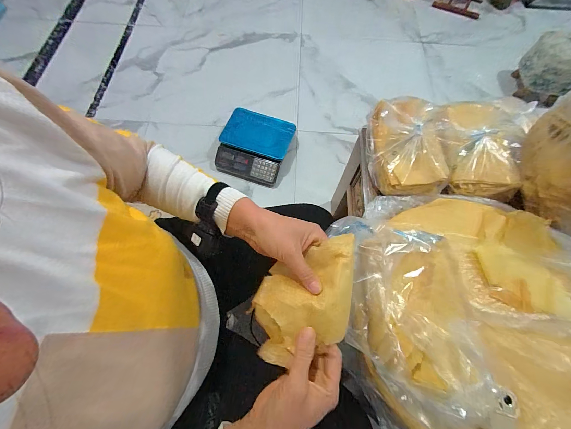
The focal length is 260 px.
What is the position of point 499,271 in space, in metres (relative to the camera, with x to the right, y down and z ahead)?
(0.469, 0.125, 0.573)

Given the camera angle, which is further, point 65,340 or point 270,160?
point 270,160

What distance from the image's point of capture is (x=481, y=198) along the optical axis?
2.121ft

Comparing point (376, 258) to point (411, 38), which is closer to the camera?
point (376, 258)

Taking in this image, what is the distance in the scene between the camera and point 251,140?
4.156 feet

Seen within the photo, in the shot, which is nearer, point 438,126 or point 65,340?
point 65,340

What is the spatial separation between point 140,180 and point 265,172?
84.6 cm

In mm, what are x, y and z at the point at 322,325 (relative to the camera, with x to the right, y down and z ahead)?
(48, 143, 334)

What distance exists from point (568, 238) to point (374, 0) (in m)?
2.064

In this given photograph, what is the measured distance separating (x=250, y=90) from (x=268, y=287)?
149.2cm

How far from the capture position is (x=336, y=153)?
1.380m

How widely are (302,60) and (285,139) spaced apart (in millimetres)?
692

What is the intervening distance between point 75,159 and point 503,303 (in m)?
0.776

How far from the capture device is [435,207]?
2.065ft

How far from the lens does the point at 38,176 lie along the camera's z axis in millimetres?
233

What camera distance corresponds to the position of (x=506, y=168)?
650 millimetres

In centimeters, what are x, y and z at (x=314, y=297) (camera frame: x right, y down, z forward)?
(3.9, 11.1, 35.0)

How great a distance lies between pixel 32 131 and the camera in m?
0.245

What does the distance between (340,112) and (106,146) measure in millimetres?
1358

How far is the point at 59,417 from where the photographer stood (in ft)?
0.663

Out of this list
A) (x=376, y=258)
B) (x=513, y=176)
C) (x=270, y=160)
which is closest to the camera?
(x=376, y=258)

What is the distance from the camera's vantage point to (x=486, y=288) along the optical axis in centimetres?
56.3

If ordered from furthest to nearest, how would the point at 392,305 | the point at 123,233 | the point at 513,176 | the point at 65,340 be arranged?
1. the point at 513,176
2. the point at 392,305
3. the point at 123,233
4. the point at 65,340
